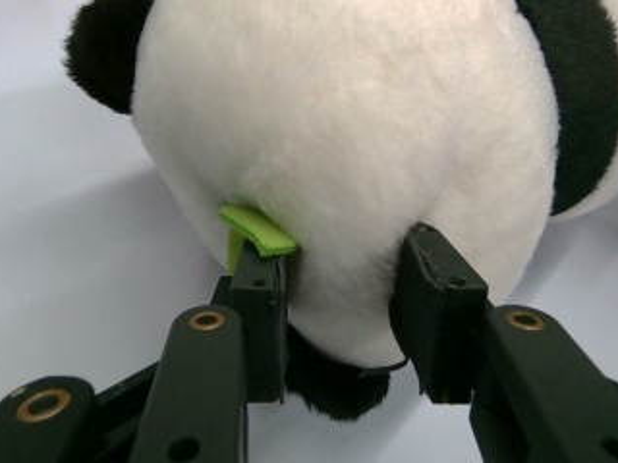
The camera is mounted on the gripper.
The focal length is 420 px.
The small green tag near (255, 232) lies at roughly 88mm from the camera.
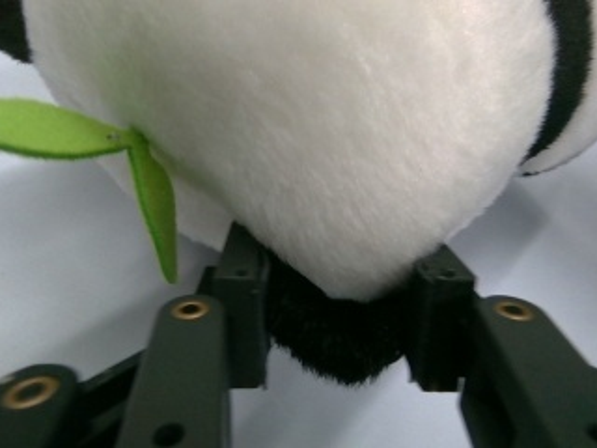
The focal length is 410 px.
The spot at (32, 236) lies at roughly 131mm from the camera.
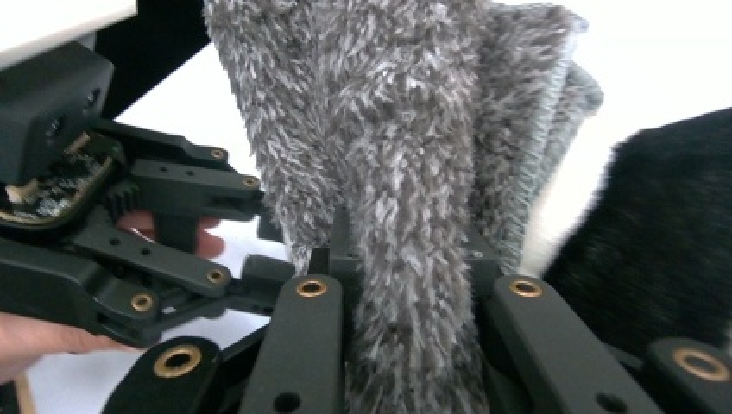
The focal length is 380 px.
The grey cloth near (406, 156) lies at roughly 73mm from the camera.
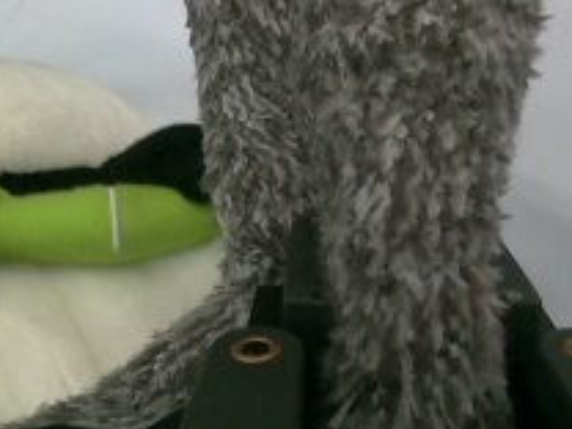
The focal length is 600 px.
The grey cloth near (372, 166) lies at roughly 72mm from the camera.
